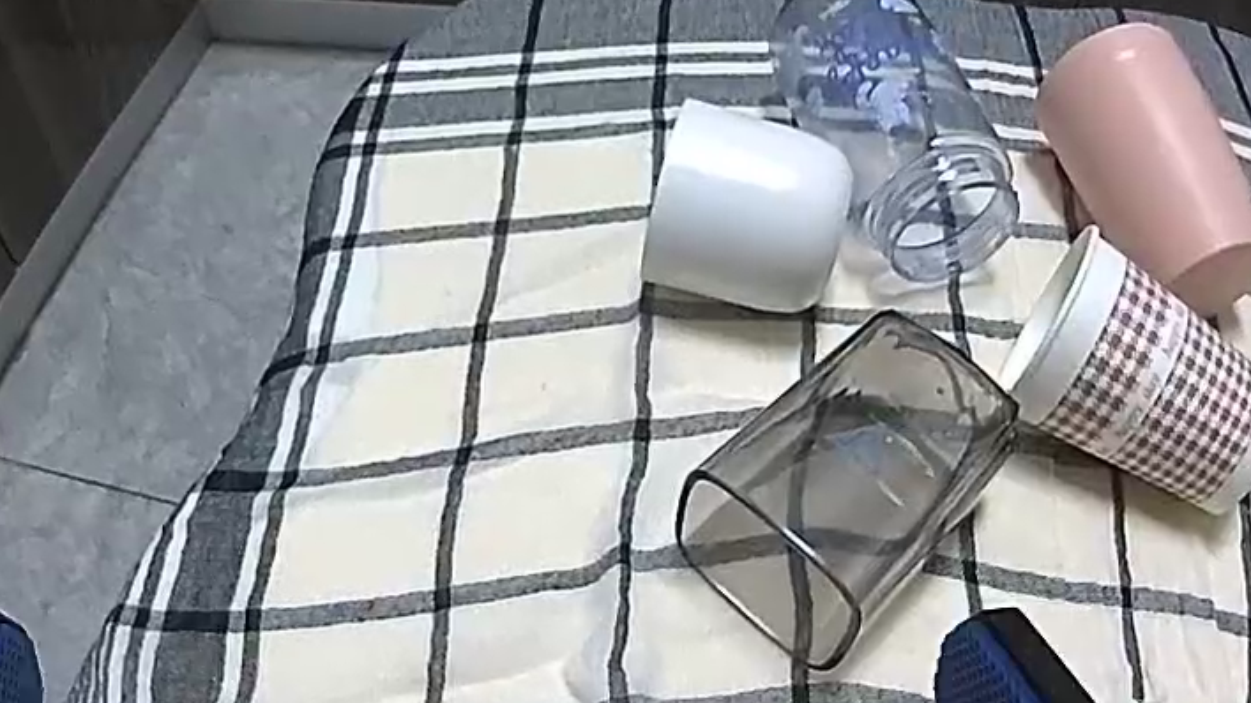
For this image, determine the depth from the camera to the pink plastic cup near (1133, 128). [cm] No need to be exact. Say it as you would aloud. Thirty-six centimetres.
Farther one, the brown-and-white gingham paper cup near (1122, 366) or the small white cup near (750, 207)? The small white cup.
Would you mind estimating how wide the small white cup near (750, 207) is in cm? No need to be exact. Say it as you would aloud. Seven centimetres.
